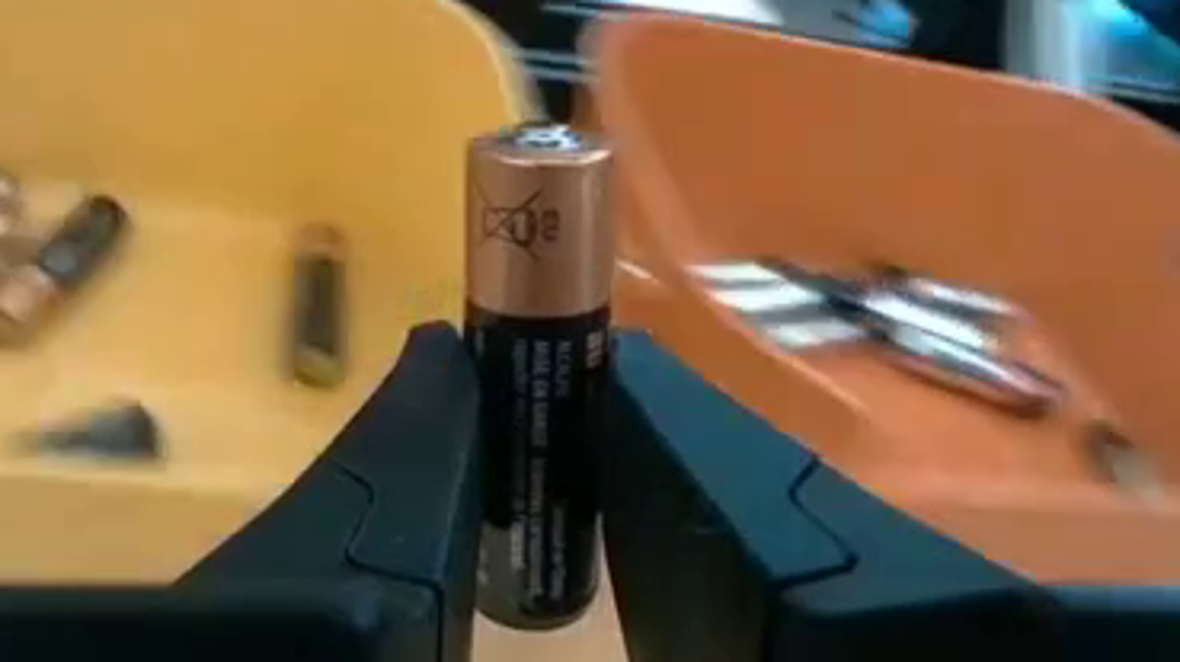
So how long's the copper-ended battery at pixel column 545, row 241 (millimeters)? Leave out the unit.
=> 47
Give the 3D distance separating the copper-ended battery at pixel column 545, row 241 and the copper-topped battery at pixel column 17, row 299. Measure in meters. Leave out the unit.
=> 0.193
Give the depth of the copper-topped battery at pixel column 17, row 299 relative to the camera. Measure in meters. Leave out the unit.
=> 0.248
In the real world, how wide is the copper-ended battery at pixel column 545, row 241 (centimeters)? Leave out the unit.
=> 1.2
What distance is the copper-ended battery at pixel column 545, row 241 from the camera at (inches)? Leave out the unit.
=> 3.6
